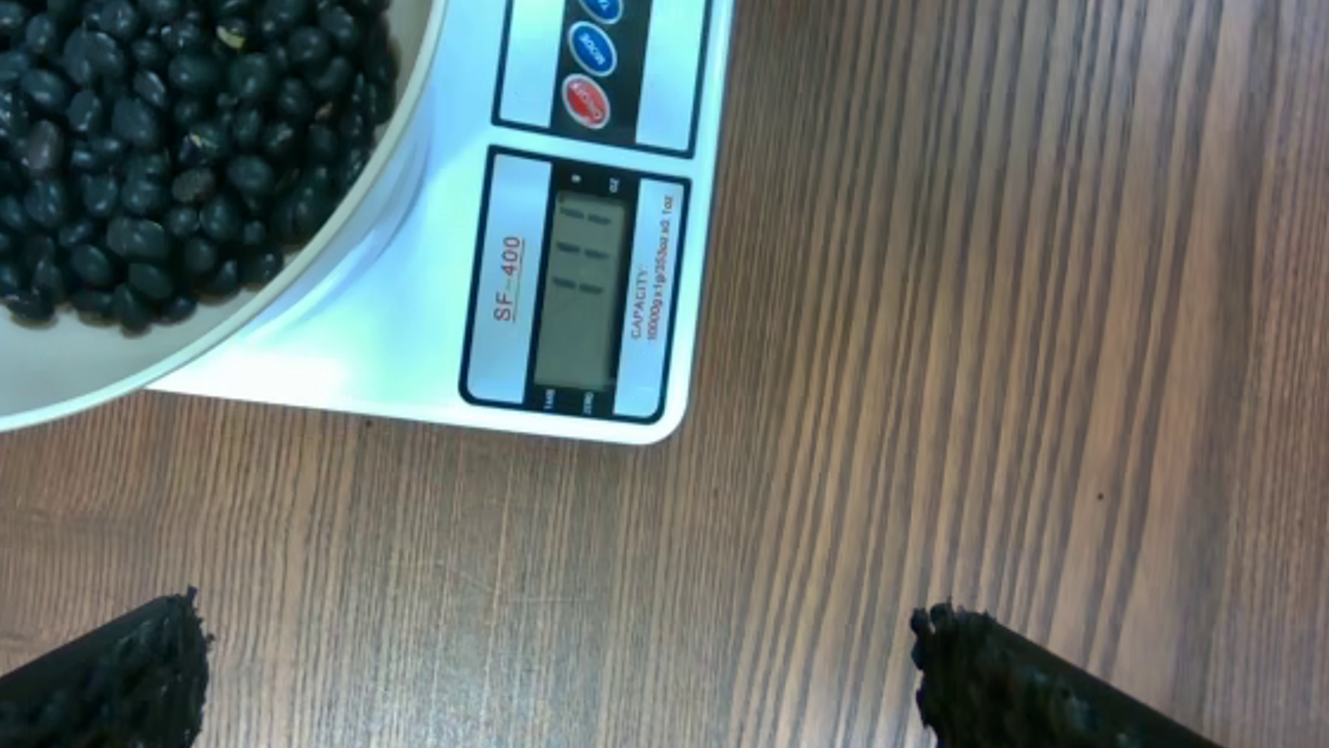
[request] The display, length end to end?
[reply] ~5.2 cm.
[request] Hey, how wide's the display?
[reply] ~2.0 cm.
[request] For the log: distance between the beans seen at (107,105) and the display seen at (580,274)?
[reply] ~11.4 cm.
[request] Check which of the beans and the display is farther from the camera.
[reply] The display.
